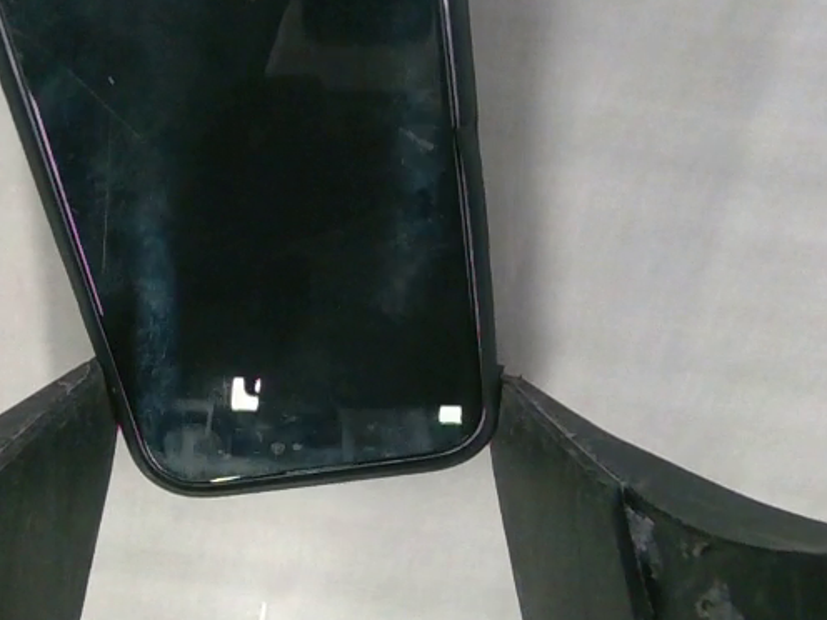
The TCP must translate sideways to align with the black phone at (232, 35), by 10 millimeters left.
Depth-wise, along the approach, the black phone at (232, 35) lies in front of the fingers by 22 millimeters.
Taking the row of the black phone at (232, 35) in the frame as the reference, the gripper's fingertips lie below it.
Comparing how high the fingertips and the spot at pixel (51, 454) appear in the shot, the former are higher.
